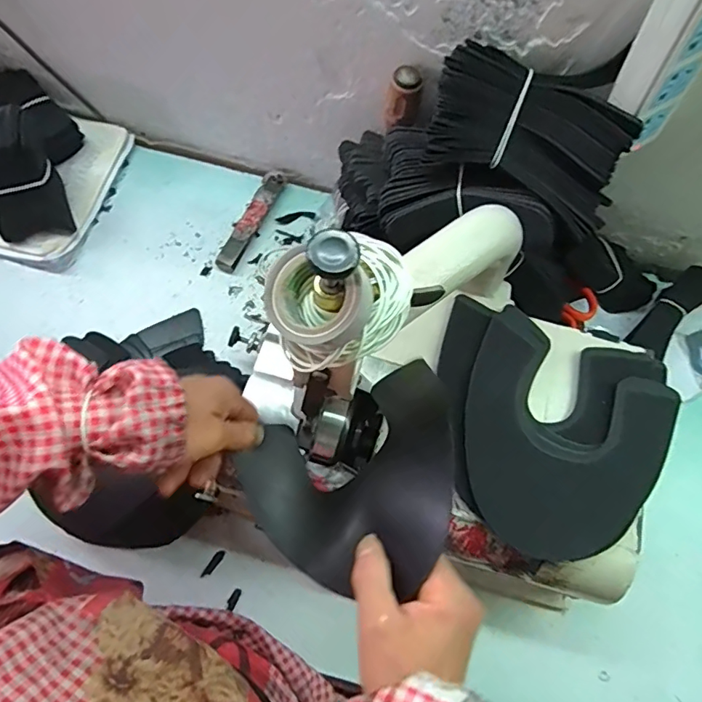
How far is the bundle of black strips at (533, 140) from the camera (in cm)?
42.5
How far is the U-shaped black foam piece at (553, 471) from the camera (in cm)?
41.5
